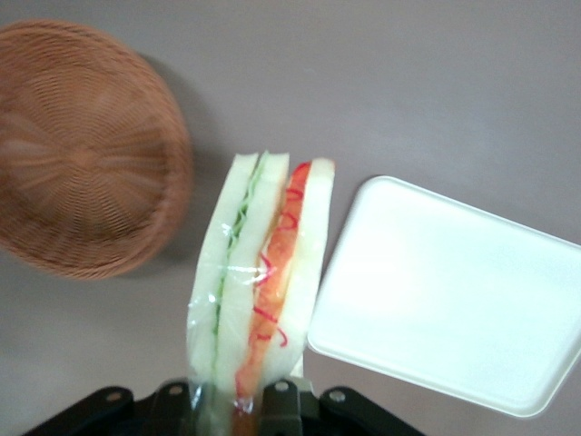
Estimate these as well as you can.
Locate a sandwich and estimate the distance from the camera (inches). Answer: (259, 273), 4.8 in
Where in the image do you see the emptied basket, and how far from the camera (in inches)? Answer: (86, 150), 17.4 in
